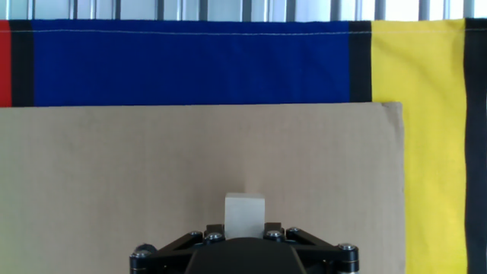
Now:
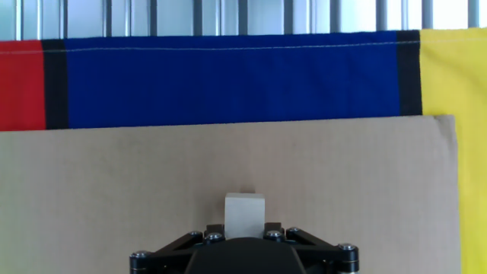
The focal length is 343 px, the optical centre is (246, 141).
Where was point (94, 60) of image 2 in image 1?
[59, 41]
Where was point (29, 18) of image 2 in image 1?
out of view
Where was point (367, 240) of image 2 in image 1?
[315, 219]
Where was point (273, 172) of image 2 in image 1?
[228, 153]
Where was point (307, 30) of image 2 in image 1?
[265, 19]
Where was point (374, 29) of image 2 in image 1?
[328, 19]
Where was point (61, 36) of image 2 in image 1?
[29, 17]
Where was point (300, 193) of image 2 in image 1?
[254, 174]
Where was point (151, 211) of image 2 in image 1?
[109, 188]
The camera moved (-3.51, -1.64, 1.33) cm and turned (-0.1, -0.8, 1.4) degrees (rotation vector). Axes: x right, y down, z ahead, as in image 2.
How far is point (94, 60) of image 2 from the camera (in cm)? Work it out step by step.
In image 1: (59, 41)
Lens distortion: small
Without the rotation = (59, 41) rotated by (0.1, 0.8, -1.4) degrees = (63, 46)
Shift in x = 63 − 94 = -31 px
Pixels from centre = 63 − 246 = -183 px
Depth = (focal length × move right − pixels from centre × move ahead) ÷ shift = (343 × (-3.51) − (-183) × 1.33) ÷ (-31) = (-1203.93 − (-243.39)) ÷ (-31) = -960.54 ÷ (-31) = 31.0 cm
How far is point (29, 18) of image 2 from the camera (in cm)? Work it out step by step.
In image 1: out of view, so can't triangulate
Depth by eye ≈ 30.9 cm
